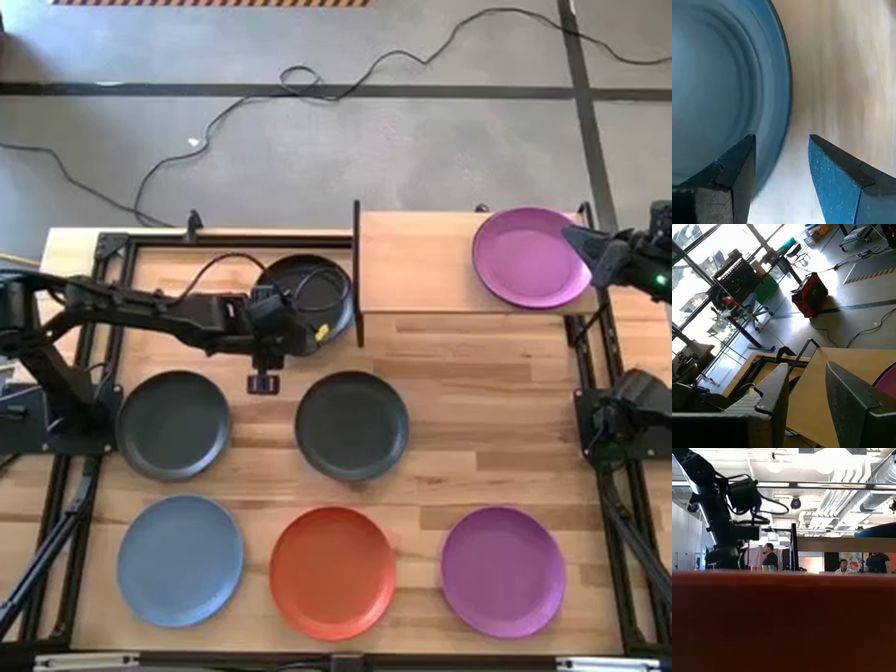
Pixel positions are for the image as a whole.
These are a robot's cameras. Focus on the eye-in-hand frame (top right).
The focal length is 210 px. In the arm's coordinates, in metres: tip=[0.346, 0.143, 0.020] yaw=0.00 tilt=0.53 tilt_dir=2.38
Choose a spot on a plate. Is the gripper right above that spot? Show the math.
Plate: pixel (672, 86)
Going straight down, the gripper lands at: (799, 137)
Offset right in the image: about -0.103 m
Offset up in the image: about 0.037 m
Image right, in the arm's axes = (cos(yaw), sin(yaw)) = (cos(0.00), sin(0.00)) = (1.000, 0.000)
Image up, in the arm's axes = (-sin(yaw), cos(yaw)) = (0.000, 1.000)
Move = offset right * image right + offset up * image up = -0.103 * (1.000, 0.000) + 0.037 * (0.000, 1.000) = (-0.103, 0.037) m
New position = tip + move = (0.346, 0.143) + (-0.103, 0.037) = (0.243, 0.180) m
Length of the move = sqrt((-0.103)^2 + 0.037^2) = 0.109 m
Lined up (within 0.02 m)? 0.109 >= 0.02, so no
